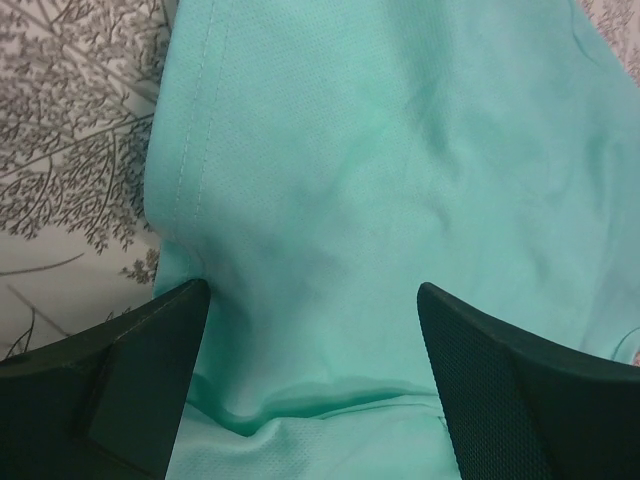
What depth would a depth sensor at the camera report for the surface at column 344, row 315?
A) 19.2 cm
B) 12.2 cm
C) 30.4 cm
A)
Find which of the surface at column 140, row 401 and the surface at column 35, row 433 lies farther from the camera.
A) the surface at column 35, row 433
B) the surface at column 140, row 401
B)
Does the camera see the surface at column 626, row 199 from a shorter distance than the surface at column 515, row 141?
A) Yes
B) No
B)
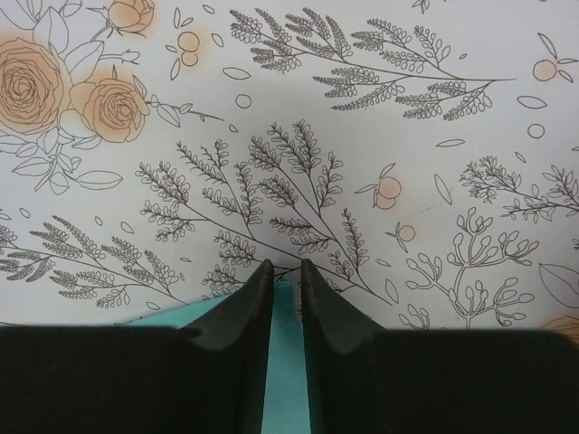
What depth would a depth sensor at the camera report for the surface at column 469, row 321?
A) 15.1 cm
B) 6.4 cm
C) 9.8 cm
A)
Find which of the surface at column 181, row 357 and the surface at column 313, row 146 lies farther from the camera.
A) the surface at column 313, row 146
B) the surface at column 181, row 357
A)
